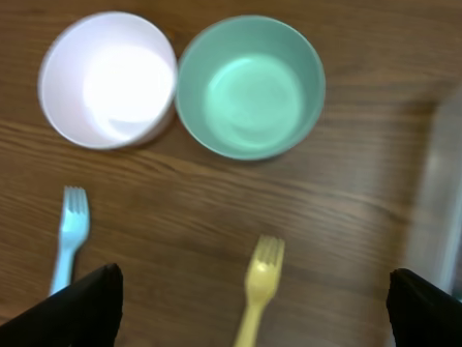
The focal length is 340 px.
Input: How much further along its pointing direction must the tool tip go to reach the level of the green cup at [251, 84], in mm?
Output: Estimated 244 millimeters.
